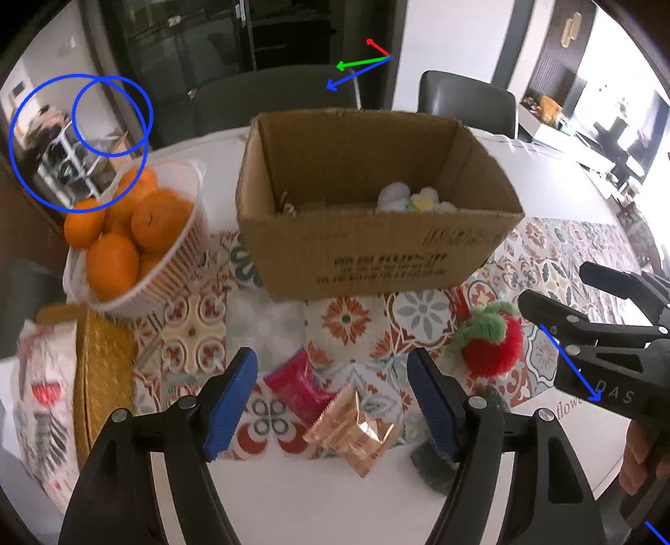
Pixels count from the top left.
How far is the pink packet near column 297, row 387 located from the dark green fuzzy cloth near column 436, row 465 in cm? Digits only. 16.7
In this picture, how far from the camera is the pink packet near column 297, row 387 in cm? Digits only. 22.5
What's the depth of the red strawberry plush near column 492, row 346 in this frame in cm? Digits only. 21.6
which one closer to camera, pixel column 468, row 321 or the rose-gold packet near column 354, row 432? rose-gold packet near column 354, row 432
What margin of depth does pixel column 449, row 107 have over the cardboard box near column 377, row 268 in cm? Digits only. 27.3
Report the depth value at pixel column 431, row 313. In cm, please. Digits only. 28.9
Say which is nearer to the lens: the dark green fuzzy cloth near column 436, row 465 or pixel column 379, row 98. dark green fuzzy cloth near column 436, row 465
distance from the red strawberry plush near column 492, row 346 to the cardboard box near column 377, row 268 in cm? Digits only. 14.2
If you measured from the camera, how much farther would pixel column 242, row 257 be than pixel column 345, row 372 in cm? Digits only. 5.8
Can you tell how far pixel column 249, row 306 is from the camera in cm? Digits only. 29.0
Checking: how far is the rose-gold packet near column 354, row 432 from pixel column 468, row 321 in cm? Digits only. 17.5
